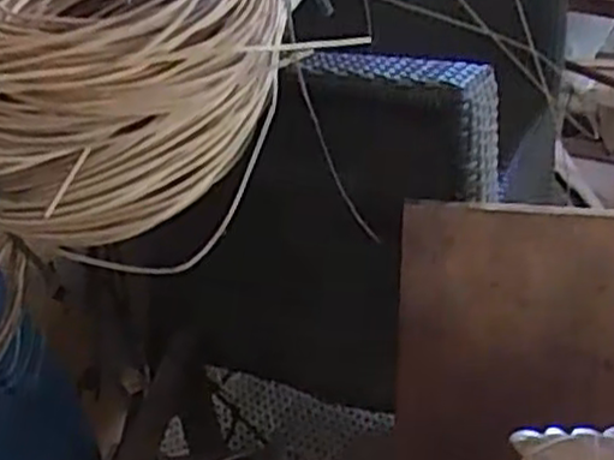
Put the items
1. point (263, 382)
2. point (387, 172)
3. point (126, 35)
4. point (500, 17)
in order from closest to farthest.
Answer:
1. point (126, 35)
2. point (387, 172)
3. point (263, 382)
4. point (500, 17)

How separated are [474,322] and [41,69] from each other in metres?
0.507

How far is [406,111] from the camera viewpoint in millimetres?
806

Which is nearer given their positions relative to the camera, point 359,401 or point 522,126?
point 359,401

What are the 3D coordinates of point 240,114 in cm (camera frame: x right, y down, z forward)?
(-5.5, -9.7, 73.9)

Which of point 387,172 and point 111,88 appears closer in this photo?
point 111,88

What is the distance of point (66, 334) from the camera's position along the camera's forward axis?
119.0cm

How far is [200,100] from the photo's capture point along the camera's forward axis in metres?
0.661

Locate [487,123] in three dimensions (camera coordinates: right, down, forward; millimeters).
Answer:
(169, -100, 803)

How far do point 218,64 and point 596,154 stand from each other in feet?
5.222

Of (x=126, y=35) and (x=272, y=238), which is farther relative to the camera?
(x=272, y=238)

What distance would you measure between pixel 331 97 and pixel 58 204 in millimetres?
284

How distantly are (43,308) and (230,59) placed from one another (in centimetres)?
65.0

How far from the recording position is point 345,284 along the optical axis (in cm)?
105.7

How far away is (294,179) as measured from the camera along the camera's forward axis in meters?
0.967

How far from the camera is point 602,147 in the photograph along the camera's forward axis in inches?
79.28

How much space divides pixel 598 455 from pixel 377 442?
715 mm

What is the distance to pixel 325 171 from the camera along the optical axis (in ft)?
3.075

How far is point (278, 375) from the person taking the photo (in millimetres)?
1152

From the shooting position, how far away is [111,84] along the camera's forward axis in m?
0.609

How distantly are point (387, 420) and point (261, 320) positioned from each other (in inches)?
8.12

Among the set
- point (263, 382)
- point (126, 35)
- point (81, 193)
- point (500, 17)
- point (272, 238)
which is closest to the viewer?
point (126, 35)

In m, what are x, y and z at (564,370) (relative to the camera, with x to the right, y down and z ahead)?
(0.265, 0.145, 0.881)
